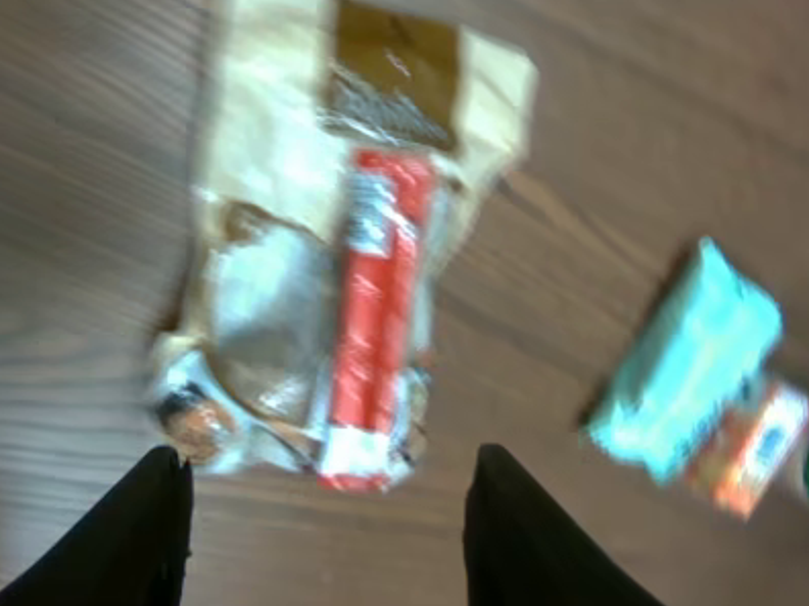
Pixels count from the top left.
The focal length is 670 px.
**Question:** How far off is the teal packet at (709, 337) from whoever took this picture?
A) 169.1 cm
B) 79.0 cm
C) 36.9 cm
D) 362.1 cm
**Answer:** C) 36.9 cm

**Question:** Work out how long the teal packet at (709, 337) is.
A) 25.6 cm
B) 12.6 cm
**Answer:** B) 12.6 cm

